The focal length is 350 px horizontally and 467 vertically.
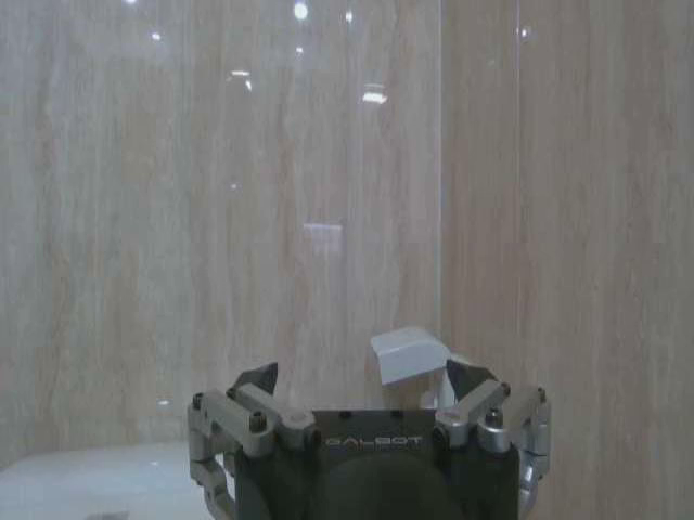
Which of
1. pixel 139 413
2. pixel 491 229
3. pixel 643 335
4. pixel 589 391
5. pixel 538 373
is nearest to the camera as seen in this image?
pixel 643 335

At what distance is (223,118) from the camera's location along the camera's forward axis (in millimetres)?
609

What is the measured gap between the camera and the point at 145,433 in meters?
0.563

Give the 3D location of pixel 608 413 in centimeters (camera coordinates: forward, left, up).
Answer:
(29.2, -21.4, -9.4)

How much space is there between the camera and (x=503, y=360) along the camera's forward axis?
0.446 meters

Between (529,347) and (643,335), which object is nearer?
(643,335)

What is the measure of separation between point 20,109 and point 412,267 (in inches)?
27.06

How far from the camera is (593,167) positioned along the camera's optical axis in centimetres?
31.2

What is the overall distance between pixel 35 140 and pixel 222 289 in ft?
1.181

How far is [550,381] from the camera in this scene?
36.1 centimetres

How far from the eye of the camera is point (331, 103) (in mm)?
629

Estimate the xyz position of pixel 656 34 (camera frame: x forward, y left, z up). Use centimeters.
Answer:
(26.0, -22.4, 12.7)

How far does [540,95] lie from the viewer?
1.257ft

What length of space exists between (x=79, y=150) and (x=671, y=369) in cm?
78.4

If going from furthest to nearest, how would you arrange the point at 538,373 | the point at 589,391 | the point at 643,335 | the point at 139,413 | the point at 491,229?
the point at 139,413, the point at 491,229, the point at 538,373, the point at 589,391, the point at 643,335

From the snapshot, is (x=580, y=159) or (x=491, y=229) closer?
(x=580, y=159)

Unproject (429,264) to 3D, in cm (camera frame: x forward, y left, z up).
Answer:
(62.7, -13.7, -0.2)

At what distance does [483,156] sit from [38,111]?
28.31 inches

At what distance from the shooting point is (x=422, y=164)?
0.638 metres

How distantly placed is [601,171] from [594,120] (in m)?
0.037

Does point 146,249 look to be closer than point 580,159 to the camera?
No

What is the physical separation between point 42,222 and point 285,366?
0.435m

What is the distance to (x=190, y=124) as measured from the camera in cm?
60.3
